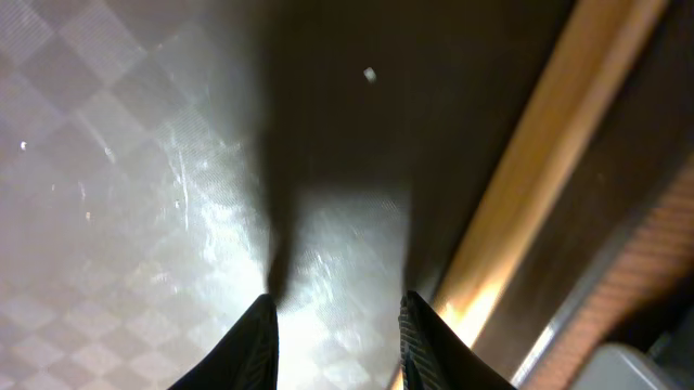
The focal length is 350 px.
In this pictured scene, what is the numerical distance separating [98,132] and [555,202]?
108 millimetres

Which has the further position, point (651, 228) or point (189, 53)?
point (651, 228)

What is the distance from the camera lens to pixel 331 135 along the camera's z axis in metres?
0.079

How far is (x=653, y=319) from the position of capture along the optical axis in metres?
0.108

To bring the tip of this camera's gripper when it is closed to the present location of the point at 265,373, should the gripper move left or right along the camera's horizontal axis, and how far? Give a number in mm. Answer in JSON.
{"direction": "left", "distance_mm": 19}

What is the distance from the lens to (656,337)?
0.366 ft

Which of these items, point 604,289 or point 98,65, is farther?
point 604,289

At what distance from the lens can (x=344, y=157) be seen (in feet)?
0.269

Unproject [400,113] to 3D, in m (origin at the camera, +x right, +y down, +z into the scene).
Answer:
(0.013, -0.018, 0.077)

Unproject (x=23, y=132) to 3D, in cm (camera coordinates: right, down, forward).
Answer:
(-7.2, -1.3, 7.8)

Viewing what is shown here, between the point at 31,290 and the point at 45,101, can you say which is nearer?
the point at 45,101

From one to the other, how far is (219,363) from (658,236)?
0.113 metres

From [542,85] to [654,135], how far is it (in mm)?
31

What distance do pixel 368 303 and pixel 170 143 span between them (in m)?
0.067

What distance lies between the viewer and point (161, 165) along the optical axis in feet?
0.268

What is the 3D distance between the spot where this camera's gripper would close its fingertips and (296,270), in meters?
0.019

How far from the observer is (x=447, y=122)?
0.079 meters

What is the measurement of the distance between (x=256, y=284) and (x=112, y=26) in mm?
69

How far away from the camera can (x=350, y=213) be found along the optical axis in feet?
0.290

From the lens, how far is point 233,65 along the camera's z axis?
0.072m

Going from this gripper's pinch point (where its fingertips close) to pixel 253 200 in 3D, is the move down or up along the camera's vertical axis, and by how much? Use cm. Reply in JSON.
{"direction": "up", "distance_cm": 3.3}

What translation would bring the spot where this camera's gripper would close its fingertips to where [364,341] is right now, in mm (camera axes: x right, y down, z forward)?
(7, 11, 14)

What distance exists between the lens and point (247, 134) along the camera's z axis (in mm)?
79

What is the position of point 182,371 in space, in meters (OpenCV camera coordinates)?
(-0.053, 0.058, 0.114)
